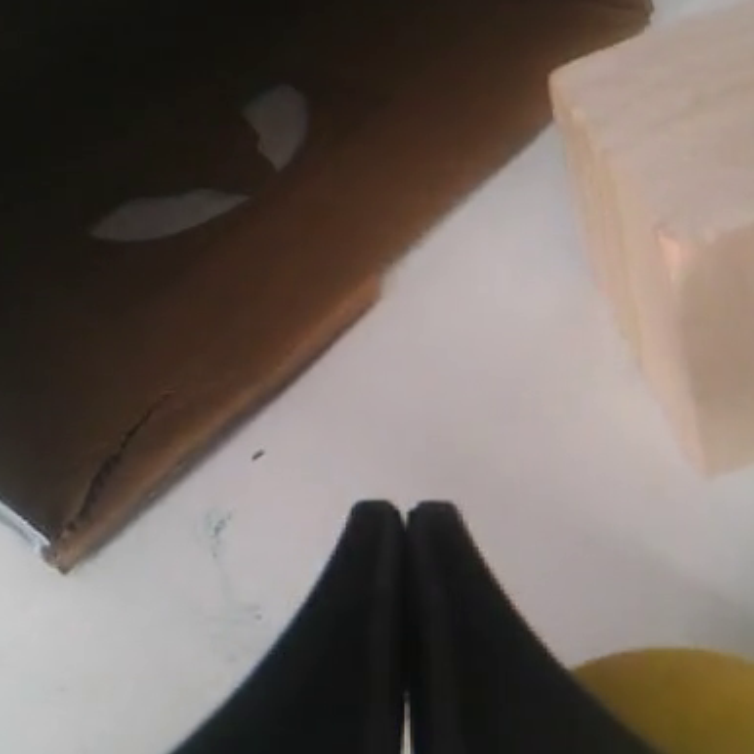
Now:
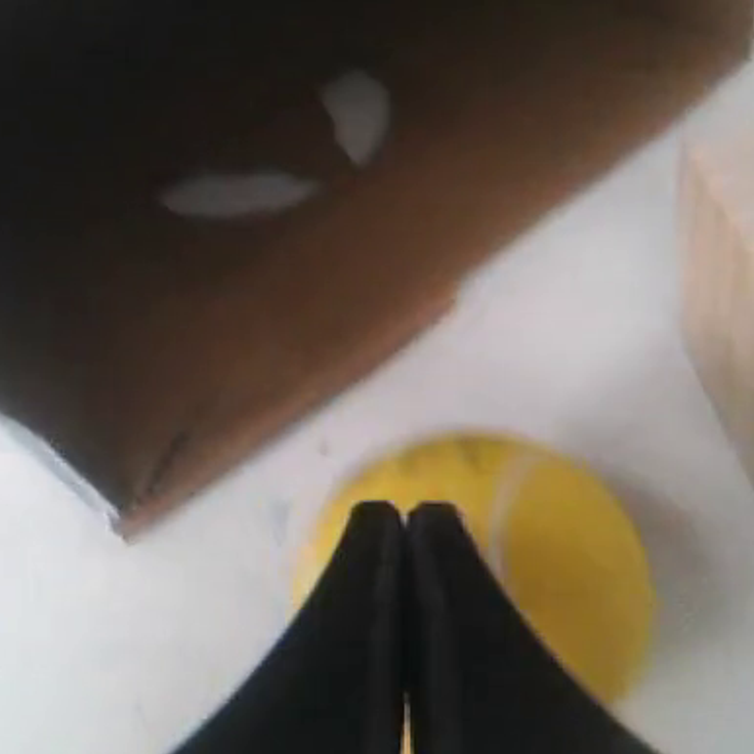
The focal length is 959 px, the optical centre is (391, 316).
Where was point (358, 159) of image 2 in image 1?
[281, 167]
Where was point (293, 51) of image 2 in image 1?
[217, 79]
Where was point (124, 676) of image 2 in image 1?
[62, 704]
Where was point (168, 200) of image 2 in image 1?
[100, 236]
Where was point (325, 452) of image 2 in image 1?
[256, 454]
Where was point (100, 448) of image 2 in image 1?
[28, 480]
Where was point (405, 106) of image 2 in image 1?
[324, 112]
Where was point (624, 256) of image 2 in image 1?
[542, 221]
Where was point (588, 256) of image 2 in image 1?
[508, 227]
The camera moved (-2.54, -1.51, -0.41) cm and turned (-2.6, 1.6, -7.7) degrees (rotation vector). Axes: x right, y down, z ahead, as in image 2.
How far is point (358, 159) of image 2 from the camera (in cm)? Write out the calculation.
Same point in image 1: (281, 167)
Lens distortion: small
Without the rotation = (281, 167) rotated by (2.6, -1.6, 7.7) degrees = (277, 106)
Shift in x = 277 - 358 = -81 px
Pixels from centre = 277 - 391 = -114 px
Depth = (focal length * move right - pixels from centre * move ahead) / shift = (959 * (-2.54) - (-114) * (-0.41)) / (-81) = (-2435.86 - 46.74) / (-81) = -2482.6 / (-81) = 30.6 cm
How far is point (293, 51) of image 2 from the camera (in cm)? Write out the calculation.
Same point in image 1: (217, 79)
Lens distortion: small
Without the rotation = (217, 79) rotated by (2.6, -1.6, 7.7) degrees = (224, 8)
Shift in x = 224 - 293 = -69 px
Pixels from centre = 224 - 391 = -167 px
Depth = (focal length * move right - pixels from centre * move ahead) / shift = (959 * (-2.54) - (-167) * (-0.41)) / (-69) = (-2435.86 - 68.47) / (-69) = -2504.33 / (-69) = 36.3 cm
